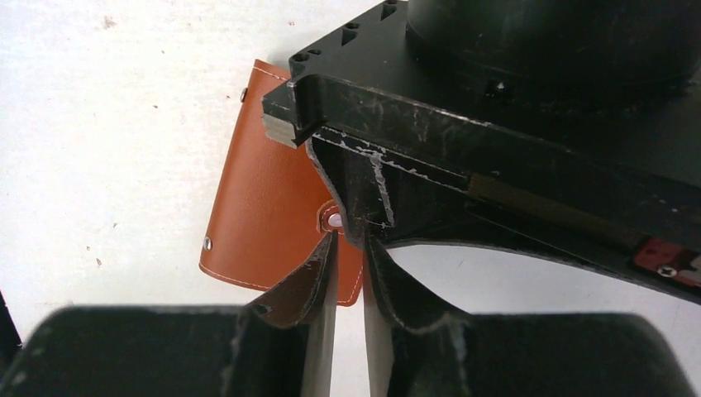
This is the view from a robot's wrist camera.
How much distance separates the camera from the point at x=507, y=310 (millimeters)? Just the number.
213
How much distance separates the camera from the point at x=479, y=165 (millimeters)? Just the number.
62
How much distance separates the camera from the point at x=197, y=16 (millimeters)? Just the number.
148
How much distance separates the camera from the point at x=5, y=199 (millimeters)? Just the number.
172
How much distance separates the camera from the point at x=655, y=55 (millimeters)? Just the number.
52
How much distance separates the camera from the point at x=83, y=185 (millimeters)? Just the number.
171
